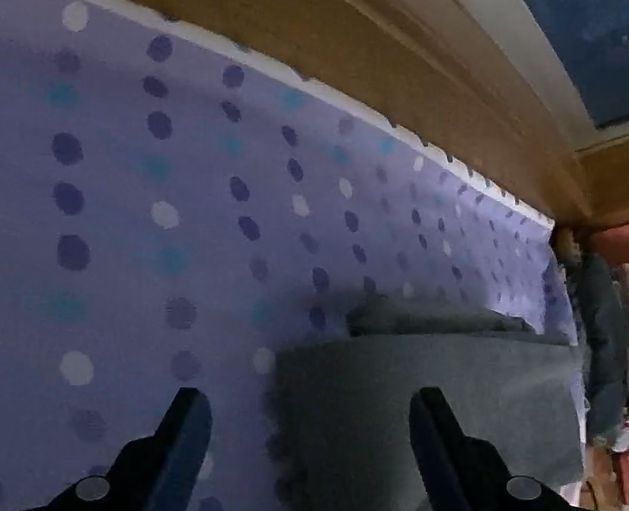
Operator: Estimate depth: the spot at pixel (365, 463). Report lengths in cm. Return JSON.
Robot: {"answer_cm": 19.9}
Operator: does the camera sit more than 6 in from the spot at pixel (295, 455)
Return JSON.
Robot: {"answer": true}
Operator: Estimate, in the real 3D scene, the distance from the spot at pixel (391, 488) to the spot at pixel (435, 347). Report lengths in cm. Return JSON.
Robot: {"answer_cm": 7.4}
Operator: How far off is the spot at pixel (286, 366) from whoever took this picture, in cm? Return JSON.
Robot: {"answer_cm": 22.0}
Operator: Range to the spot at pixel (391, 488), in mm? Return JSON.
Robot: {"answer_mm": 196}
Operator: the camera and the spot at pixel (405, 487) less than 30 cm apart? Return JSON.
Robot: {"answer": true}
